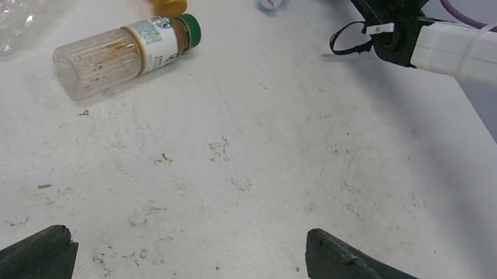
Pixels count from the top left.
**Measure the sideways offset of the bottle at x=107, y=59 from the jaws.**
left by 0.091 m

**Need depth of the bottle at x=107, y=59 from the camera.**
around 0.394 m

